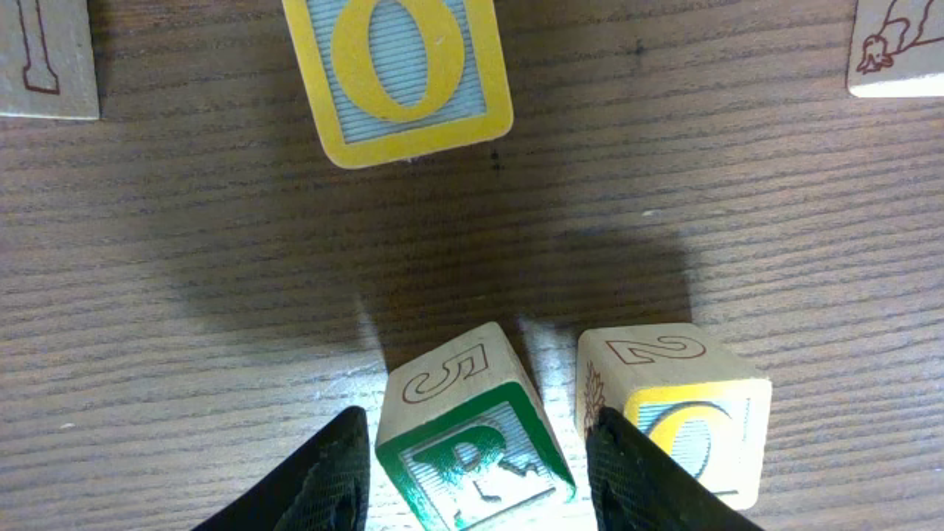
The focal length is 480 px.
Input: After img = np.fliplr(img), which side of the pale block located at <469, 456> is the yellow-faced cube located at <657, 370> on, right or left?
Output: left
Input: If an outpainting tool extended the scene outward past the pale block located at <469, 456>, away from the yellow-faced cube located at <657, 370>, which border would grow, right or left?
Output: left
